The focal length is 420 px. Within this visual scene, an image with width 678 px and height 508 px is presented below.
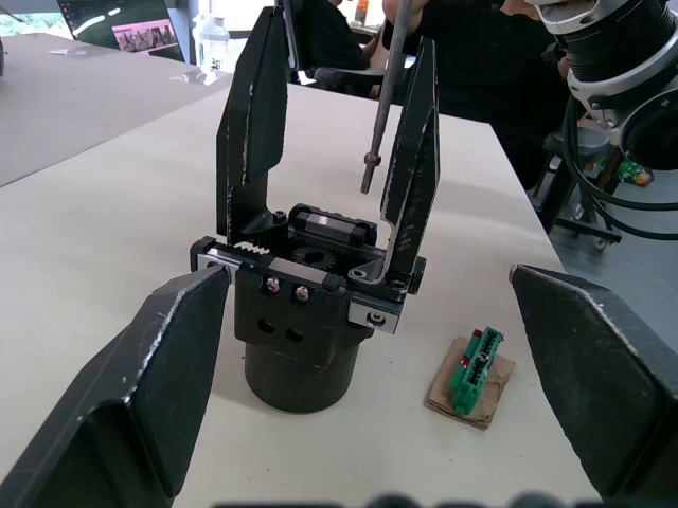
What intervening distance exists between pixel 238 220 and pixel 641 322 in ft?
0.389

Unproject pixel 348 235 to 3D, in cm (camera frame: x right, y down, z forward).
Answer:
(0.3, -0.7, 16.4)

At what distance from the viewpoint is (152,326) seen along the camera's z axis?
0.068 metres

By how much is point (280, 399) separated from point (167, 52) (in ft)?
3.486

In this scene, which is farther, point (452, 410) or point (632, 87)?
point (632, 87)

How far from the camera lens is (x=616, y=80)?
26.1 centimetres

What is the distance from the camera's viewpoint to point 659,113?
0.264m

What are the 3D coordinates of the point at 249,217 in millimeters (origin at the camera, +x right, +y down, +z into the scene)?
(-34, -13, 155)

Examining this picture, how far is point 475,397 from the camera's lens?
171mm

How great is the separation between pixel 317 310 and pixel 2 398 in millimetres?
126

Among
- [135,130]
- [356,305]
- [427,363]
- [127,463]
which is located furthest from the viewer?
[135,130]

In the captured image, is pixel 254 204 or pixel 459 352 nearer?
pixel 254 204

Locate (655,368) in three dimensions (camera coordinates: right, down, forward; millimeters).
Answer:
(46, 17, 60)

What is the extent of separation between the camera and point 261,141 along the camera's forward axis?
0.135 m

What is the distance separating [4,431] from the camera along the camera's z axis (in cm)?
14.3

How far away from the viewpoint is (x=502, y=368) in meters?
0.200

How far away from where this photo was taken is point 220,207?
0.466 feet

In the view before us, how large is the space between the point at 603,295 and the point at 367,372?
0.430 feet

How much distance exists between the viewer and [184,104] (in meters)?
0.500

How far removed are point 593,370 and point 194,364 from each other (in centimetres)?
7.0

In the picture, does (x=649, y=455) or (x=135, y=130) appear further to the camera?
(x=135, y=130)

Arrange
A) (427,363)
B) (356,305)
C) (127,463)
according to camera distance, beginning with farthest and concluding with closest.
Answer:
1. (427,363)
2. (356,305)
3. (127,463)

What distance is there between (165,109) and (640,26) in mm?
442
